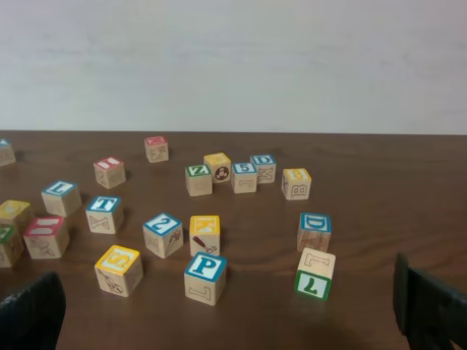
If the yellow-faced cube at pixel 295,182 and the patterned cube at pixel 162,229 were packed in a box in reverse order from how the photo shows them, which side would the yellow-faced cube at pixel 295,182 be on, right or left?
left
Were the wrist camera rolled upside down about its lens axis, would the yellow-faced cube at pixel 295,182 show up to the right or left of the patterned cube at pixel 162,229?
left
